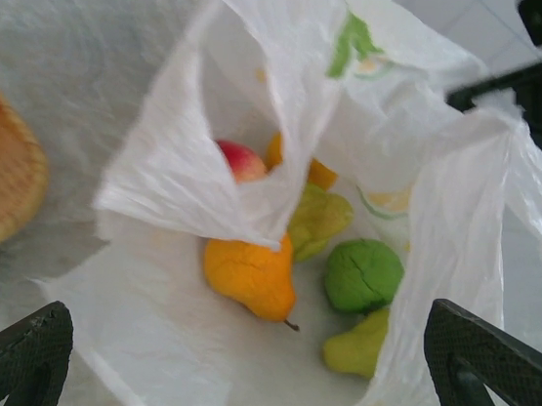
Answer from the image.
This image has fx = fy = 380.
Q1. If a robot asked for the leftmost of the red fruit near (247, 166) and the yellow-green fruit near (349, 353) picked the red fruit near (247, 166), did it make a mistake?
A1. no

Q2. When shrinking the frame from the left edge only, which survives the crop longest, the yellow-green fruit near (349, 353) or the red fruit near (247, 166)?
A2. the yellow-green fruit

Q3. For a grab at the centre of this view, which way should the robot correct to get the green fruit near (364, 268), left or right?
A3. right

